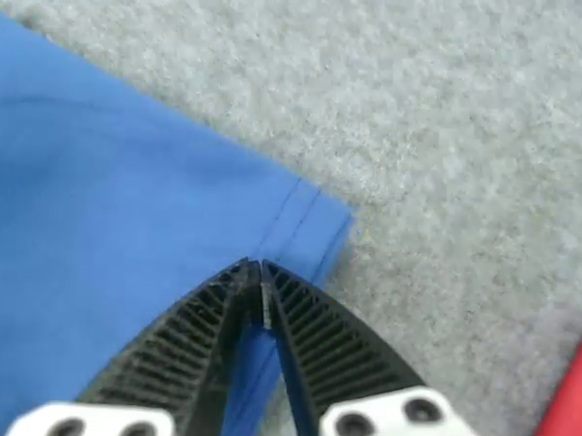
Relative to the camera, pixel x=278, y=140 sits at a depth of 16.7 centimeters.
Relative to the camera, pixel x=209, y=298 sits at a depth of 11.5 centimeters.
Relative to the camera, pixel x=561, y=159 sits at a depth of 18.1 centimeters.
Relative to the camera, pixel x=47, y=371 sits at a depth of 14.1 centimeters.
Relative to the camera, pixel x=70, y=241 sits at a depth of 14.5 centimeters.
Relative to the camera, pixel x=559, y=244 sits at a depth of 17.9 centimeters.
